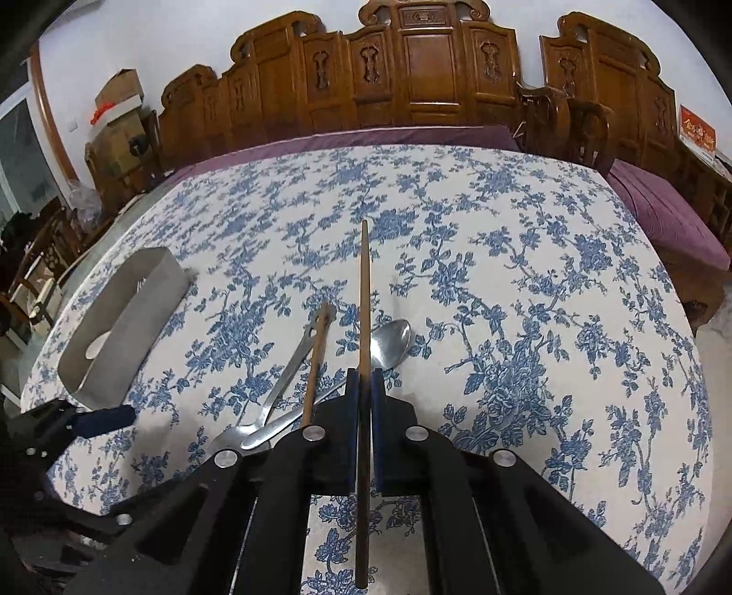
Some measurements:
### What's the depth of the desk seen at (526,256) in this frame?
(A) 892mm (B) 460mm (C) 237mm
(C)

### Let me know the depth of the point at (446,248).
(A) 260mm (B) 120mm
(A)

### distance from the desk seen at (526,256) to the point at (516,484)?
(A) 238mm (B) 122mm
(A)

### Between the point at (386,425) and the point at (223,366), which is at greater depth?
(A) the point at (386,425) (B) the point at (223,366)
(B)

### How far off is the point at (516,484) from whoever took this picture?
(A) 54mm (B) 86mm (C) 216mm (D) 136mm
(A)

### I want the depth gap: how far behind the point at (401,481) is the point at (504,88)?
(A) 648mm (B) 1270mm (C) 4866mm (D) 2485mm
(A)

